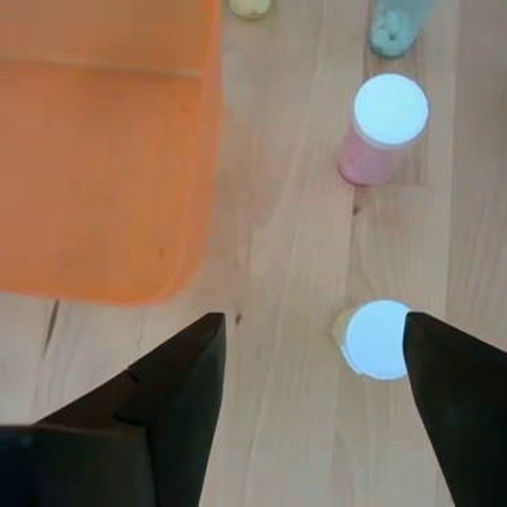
### How should I move — left/right, up/down — so the gripper aims at the orange bin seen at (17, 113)?
Go 13.9cm to the left and 4.6cm up.

### How far must the end effector travel sideways and vertically to aim directly at the pink bottle?
Move the gripper 3.2cm to the right and 4.7cm up.

### would 8cm of forward travel leave the gripper short of the orange bin
(yes/no)
yes

### remaining fingertip advance to the pink bottle?
Roughly 7.3cm.

